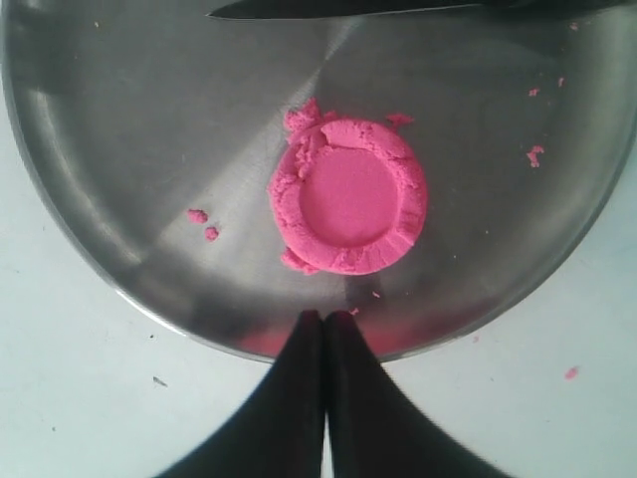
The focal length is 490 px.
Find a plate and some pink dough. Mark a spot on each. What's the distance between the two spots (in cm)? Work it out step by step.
Plate: at (119, 119), depth: about 21.6 cm
Pink dough: at (346, 195), depth: about 19.3 cm
Difference in the image plane: about 10.4 cm
Depth difference = 21.6 - 19.3 = 2.3 cm
Distance = sqrt(difference in the image plane^2 + depth difference^2) = sqrt(10.4^2 + 2.3^2) = 10.7 cm
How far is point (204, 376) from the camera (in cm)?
23.0
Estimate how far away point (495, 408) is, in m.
0.23
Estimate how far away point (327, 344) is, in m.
0.10
